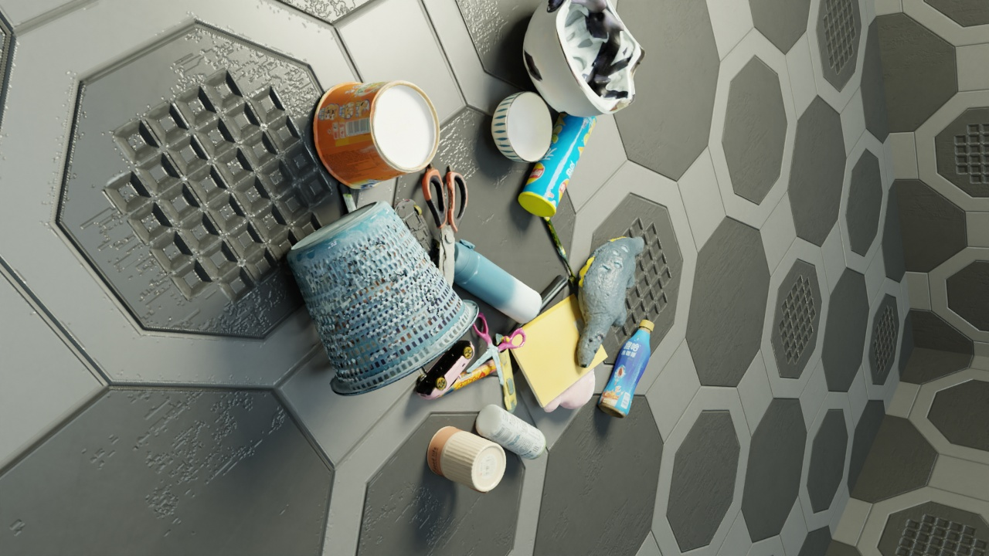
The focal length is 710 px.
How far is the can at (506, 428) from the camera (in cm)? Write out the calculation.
Endpoints: (477, 414), (546, 451)
True size ≈ 13.9 cm
Size in the image = sqrt((546 - 477)^2 + (451 - 414)^2) = 78 px
Distance from the camera = focal length * true size / size in the image = 710 * 13.9 / 78 = 126.5 cm
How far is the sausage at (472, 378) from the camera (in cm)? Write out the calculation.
Endpoints: (444, 393), (496, 370)
True size ≈ 9.7 cm
Size in the image = sqrt((496 - 444)^2 + (393 - 370)^2) = 57 px
Distance from the camera = focal length * true size / size in the image = 710 * 9.7 / 57 = 120.8 cm
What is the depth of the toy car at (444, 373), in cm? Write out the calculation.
Endpoints: (420, 396), (473, 346)
True size ≈ 11.8 cm
Size in the image = sqrt((473 - 420)^2 + (396 - 346)^2) = 73 px
Distance from the camera = focal length * true size / size in the image = 710 * 11.8 / 73 = 114.8 cm
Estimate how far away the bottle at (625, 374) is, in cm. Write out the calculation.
Endpoints: (647, 319), (611, 415)
True size ≈ 21.9 cm
Size in the image = sqrt((647 - 611)^2 + (415 - 319)^2) = 103 px
Distance from the camera = focal length * true size / size in the image = 710 * 21.9 / 103 = 151.0 cm
